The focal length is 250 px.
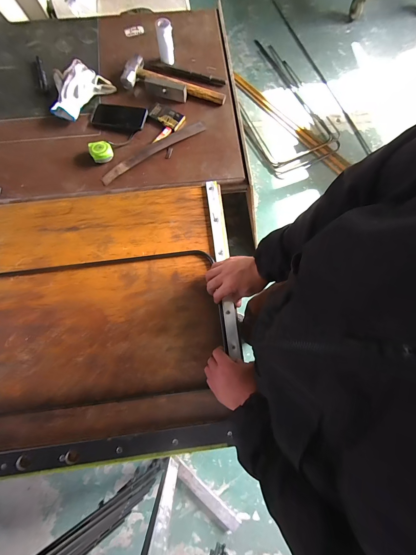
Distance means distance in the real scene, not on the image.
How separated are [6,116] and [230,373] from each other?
3.173 ft

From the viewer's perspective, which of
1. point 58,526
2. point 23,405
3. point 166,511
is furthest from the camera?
point 58,526

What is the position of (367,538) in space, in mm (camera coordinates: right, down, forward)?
(112, 183, 179)

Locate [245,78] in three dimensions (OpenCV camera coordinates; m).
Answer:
(0.260, -1.383, 1.770)

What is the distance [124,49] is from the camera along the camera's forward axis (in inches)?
33.97

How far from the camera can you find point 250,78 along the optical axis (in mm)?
1768

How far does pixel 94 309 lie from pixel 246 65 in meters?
2.05

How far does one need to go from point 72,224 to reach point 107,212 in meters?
0.10

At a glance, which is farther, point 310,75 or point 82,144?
point 310,75

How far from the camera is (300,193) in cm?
152.4

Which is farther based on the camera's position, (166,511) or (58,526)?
(58,526)

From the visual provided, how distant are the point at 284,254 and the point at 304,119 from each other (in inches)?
64.29

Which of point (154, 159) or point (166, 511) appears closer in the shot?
point (154, 159)

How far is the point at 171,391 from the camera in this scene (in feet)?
1.91

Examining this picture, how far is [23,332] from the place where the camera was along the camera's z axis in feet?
2.00

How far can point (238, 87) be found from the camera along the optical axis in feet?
5.65

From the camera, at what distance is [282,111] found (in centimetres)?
168.8

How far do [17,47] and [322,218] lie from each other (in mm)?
1110

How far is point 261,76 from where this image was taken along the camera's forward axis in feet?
5.80

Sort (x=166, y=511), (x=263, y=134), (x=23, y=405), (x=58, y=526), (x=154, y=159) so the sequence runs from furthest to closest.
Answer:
(x=263, y=134) → (x=58, y=526) → (x=166, y=511) → (x=154, y=159) → (x=23, y=405)

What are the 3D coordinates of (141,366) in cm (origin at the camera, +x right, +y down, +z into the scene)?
(-15.6, 20.9, 59.5)

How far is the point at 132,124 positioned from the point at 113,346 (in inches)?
24.41

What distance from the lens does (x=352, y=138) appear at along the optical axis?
164.0 cm
